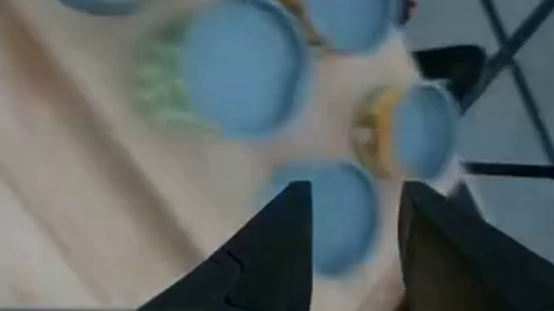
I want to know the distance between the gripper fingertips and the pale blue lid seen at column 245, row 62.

Around 137 millimetres

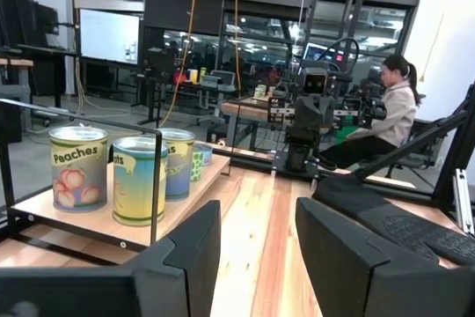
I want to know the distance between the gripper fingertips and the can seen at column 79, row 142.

Around 308 millimetres

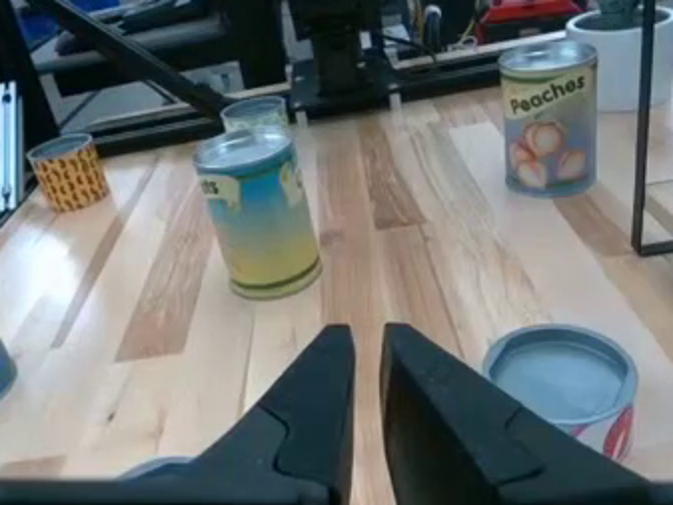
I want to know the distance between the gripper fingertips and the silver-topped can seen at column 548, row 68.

Around 392 millimetres

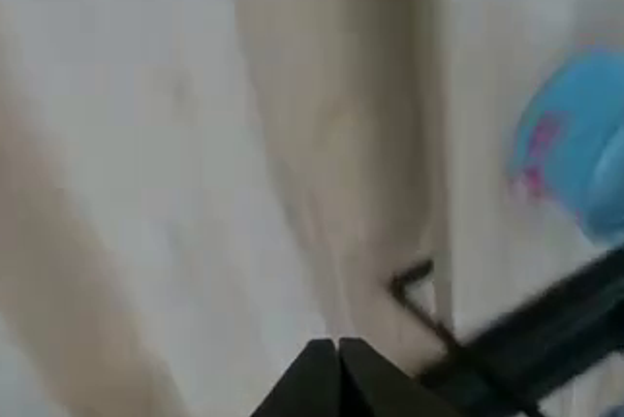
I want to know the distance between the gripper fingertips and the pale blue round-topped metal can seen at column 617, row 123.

Around 153 millimetres

